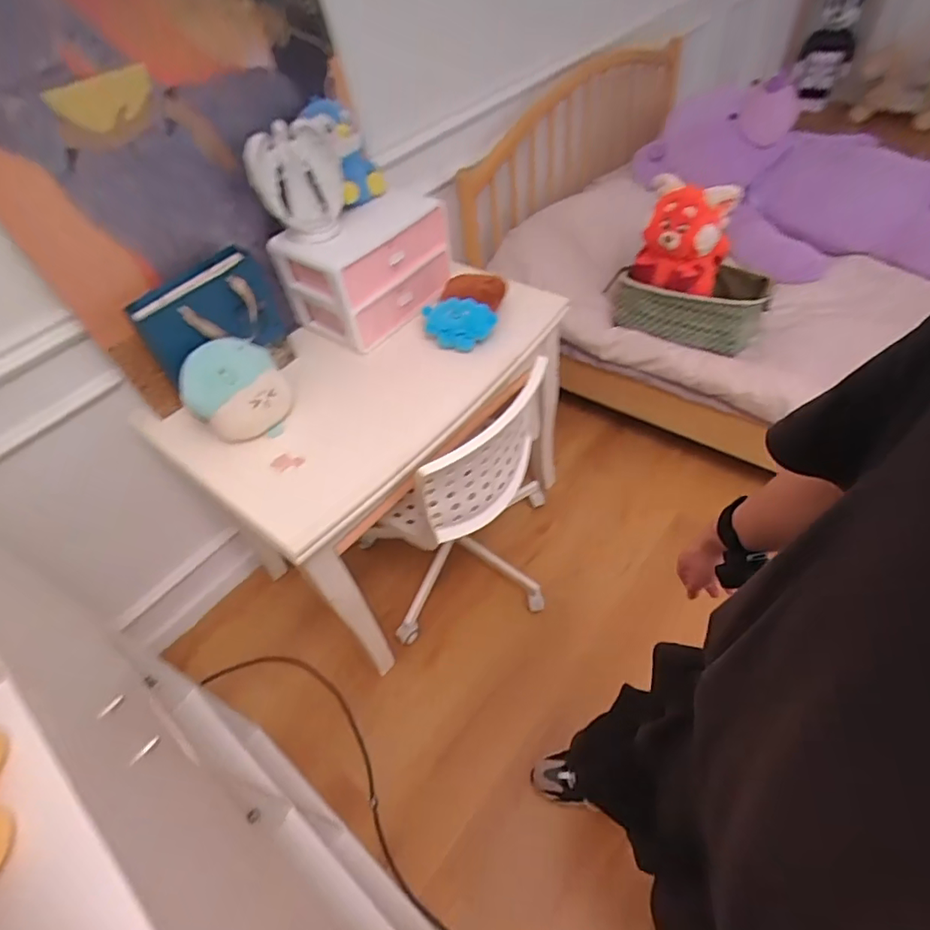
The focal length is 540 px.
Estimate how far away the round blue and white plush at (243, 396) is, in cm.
110.1
